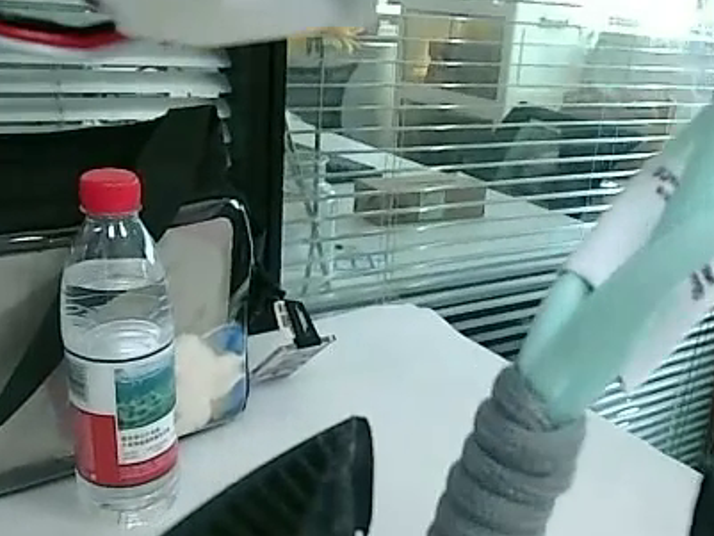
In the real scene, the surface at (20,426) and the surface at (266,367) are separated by 19 cm, point to point.
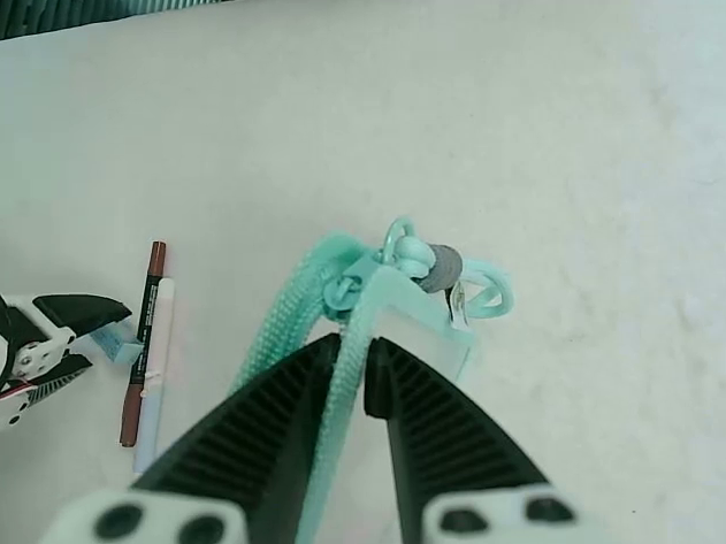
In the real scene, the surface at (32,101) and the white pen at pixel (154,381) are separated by 24 cm, point to point.
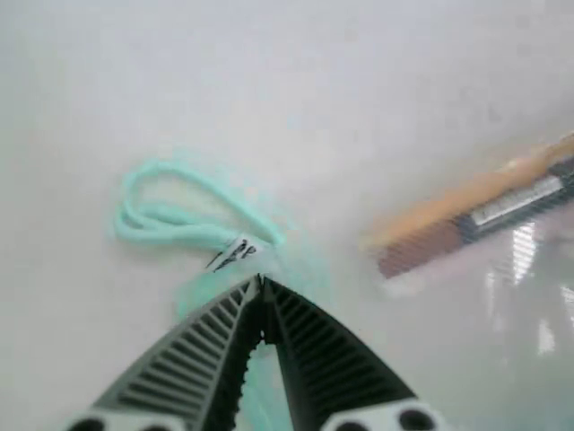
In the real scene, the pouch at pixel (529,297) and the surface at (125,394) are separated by 15 cm, point to point.
